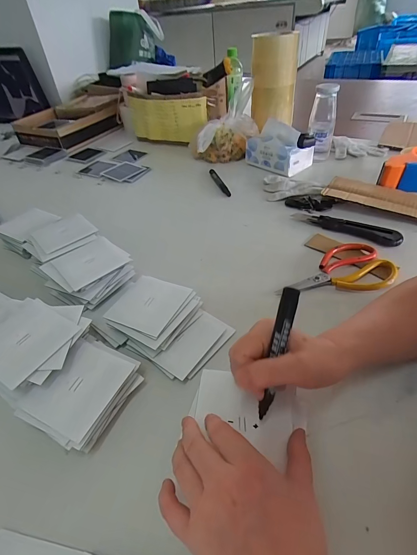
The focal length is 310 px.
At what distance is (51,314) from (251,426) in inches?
10.38

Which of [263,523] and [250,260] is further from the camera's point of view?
[250,260]

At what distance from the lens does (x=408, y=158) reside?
61.3 cm

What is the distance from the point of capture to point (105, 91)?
1.116 metres

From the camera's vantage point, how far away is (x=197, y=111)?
32.59 inches

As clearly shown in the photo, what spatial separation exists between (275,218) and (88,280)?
0.367 meters

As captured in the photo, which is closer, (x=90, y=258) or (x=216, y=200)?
(x=90, y=258)

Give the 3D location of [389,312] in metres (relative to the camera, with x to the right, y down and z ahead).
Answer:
(0.194, 0.037, 0.327)

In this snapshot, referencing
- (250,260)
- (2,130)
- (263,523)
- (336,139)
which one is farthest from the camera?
(2,130)

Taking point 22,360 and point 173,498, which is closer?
point 173,498

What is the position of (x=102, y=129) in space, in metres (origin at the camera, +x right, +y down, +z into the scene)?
(-0.343, -0.482, 0.992)

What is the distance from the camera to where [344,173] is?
0.726m

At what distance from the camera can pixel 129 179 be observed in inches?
30.28

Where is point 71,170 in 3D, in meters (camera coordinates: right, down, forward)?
(-0.376, -0.294, 0.838)

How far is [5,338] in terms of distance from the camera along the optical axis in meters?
0.352

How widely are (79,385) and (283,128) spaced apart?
2.208 feet

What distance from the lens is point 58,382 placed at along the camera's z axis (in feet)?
1.075

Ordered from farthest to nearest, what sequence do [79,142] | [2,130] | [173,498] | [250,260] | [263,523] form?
1. [2,130]
2. [79,142]
3. [250,260]
4. [173,498]
5. [263,523]

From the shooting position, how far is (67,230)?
52.1 centimetres

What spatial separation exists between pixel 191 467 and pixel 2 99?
5.295 ft

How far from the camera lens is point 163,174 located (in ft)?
2.597

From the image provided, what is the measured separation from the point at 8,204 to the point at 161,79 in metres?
0.527

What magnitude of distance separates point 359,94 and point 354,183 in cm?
81.7
